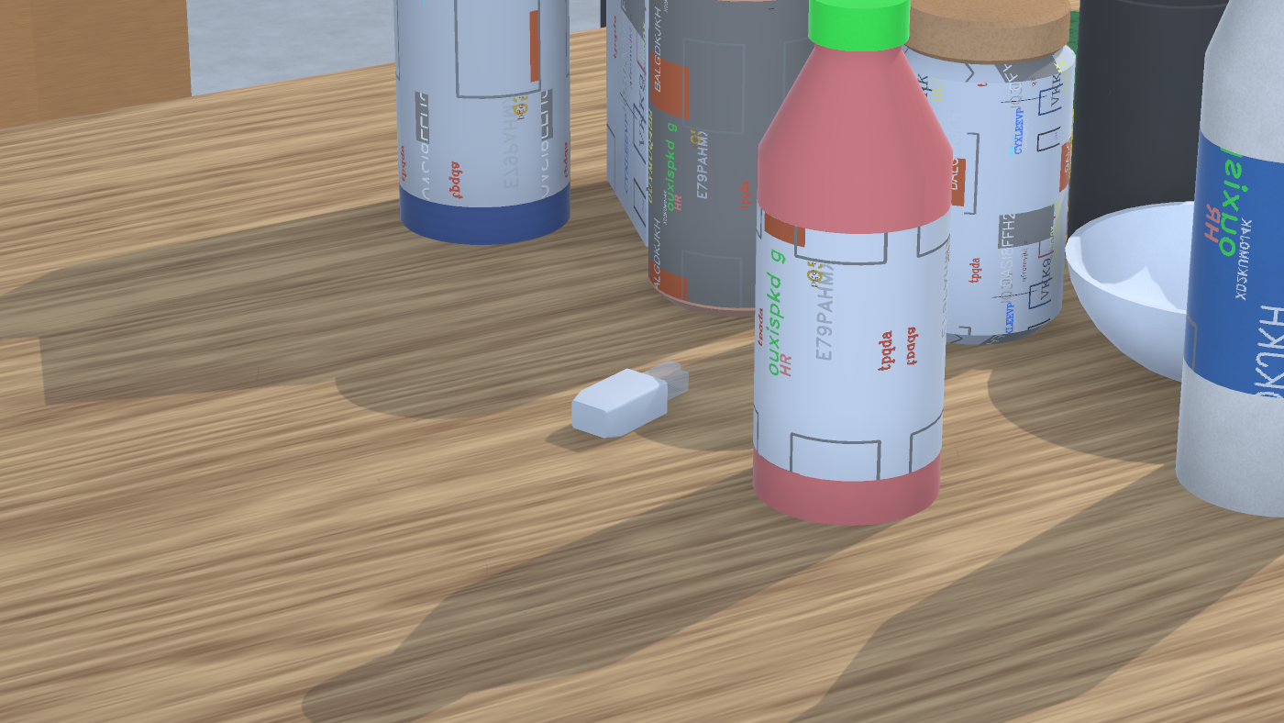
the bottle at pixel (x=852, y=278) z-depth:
38 inches
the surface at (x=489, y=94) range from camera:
47 inches
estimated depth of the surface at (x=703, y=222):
45 inches
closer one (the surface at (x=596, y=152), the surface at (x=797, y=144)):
The surface at (x=797, y=144)
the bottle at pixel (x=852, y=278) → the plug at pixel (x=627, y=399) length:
5 inches
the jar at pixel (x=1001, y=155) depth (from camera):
43 inches
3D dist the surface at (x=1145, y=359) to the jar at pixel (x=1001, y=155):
3 inches
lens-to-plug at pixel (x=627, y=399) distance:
42 inches
